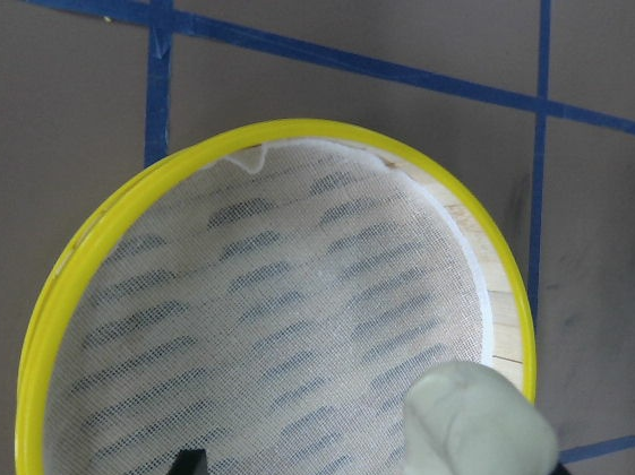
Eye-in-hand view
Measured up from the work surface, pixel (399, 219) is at 29 mm.
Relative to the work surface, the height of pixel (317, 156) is 28 mm.
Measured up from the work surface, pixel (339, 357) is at 15 mm.
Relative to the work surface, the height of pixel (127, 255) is 18 mm.
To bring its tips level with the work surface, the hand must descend 104 mm.
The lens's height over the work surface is 238 mm.
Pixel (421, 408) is 101 mm above the work surface.
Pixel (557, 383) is 0 mm above the work surface.
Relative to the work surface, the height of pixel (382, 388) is 18 mm.
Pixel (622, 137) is 0 mm above the work surface.
